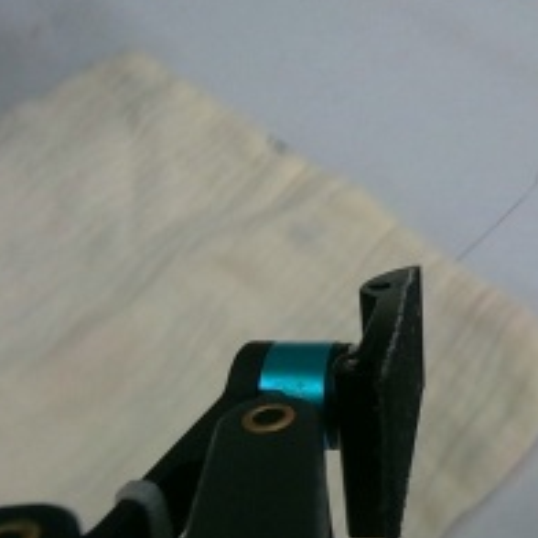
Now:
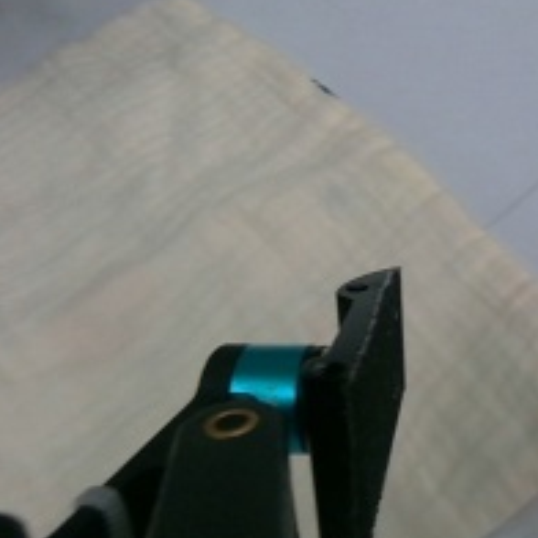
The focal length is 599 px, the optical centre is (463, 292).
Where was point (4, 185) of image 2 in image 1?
out of view
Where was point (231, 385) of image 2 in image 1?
on the gripper
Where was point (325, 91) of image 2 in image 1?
[283, 146]
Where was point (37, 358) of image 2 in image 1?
[25, 405]
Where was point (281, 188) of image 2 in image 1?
[250, 233]
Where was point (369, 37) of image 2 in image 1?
[319, 93]
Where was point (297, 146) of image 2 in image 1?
[262, 195]
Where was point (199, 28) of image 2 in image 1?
[153, 86]
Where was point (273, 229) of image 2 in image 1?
[247, 271]
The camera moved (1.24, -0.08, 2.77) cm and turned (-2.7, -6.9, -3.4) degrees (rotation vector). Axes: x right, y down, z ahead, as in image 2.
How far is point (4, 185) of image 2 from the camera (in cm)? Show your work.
Same point in image 1: out of view, so can't triangulate
Depth by eye ≈ 23.3 cm
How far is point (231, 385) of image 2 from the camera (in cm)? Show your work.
Same point in image 1: it moves with the camera, so can't triangulate
Depth by eye ≈ 7.7 cm
